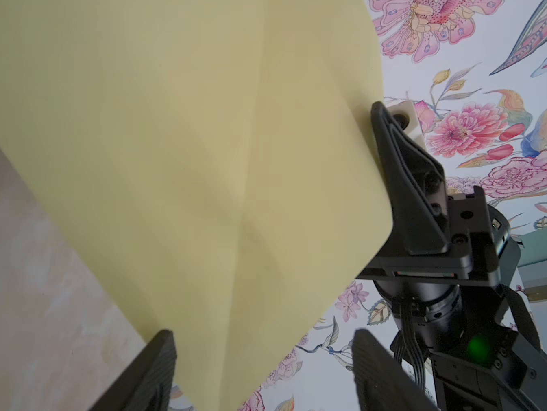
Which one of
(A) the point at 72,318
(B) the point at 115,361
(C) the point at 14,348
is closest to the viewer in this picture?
(C) the point at 14,348

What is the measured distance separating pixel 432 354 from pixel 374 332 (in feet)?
1.519

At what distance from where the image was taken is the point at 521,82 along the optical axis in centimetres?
39.8

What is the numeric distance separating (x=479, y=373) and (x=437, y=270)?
0.114 meters

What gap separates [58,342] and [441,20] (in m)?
0.469

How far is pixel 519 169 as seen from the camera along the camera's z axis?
1.866ft

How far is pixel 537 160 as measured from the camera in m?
0.543

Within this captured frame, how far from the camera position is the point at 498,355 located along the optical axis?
20.1 centimetres

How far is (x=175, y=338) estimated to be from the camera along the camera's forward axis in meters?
0.110

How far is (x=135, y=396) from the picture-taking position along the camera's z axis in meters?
0.069

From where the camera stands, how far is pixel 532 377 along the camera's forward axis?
0.195 meters

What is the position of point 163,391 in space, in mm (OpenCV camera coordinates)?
(-35, 54, 88)

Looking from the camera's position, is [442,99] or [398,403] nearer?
[398,403]

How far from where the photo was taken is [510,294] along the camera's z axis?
224mm

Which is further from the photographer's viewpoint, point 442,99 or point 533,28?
point 442,99

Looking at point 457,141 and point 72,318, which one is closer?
point 72,318

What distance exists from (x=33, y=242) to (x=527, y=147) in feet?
2.312

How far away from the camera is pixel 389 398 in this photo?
0.242 ft

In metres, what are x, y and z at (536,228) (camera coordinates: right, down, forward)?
(0.725, 0.057, 0.781)

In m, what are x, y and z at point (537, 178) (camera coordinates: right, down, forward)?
(0.554, -0.055, 0.590)

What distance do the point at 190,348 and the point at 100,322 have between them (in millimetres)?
142

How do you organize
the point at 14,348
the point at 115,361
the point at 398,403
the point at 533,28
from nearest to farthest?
the point at 398,403, the point at 14,348, the point at 115,361, the point at 533,28
